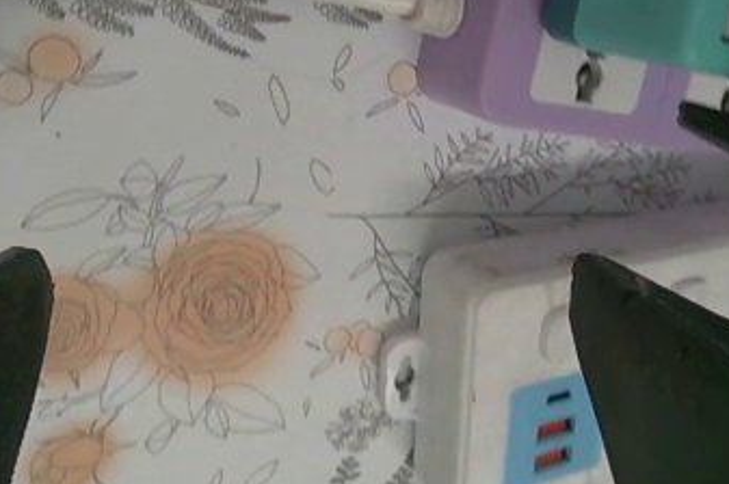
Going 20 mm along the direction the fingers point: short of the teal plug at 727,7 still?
Yes
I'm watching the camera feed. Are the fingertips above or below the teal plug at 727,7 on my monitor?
Below
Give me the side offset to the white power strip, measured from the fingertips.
Right by 56 mm
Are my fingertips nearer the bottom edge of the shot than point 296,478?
No
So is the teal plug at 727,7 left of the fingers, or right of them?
Right
